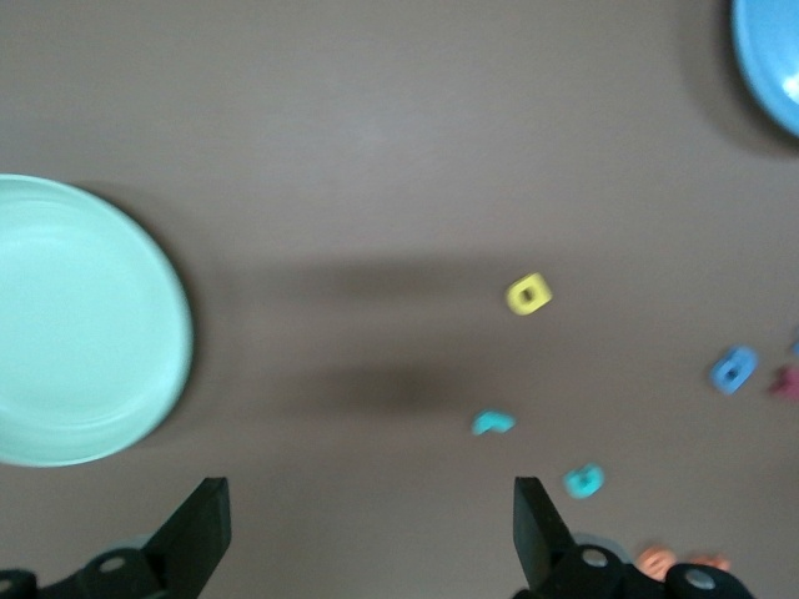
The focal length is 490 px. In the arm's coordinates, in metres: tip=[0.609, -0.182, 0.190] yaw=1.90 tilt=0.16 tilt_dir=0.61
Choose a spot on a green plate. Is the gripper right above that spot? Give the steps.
Green plate: at (95, 317)
Going straight down, the gripper lands at: (377, 325)
Gap right in the picture ≈ -0.198 m
Gap up in the picture ≈ 0.014 m
Picture right, in the arm's axes = (cos(yaw), sin(yaw)) = (cos(1.90), sin(1.90)) = (-0.323, 0.946)
Picture up, in the arm's axes = (-sin(yaw), cos(yaw)) = (-0.946, -0.323)
Move = gap right × picture right + gap up × picture up = -0.198 × (-0.323, 0.946) + 0.014 × (-0.946, -0.323) = (0.051, -0.192) m
Target = tip + move = (0.609, -0.182) + (0.051, -0.192) = (0.660, -0.374) m
Length of the move = √(0.051² + (-0.192)²) = 0.199 m
Lined up (within 0.02 m)? 0.199 ≥ 0.02, so no
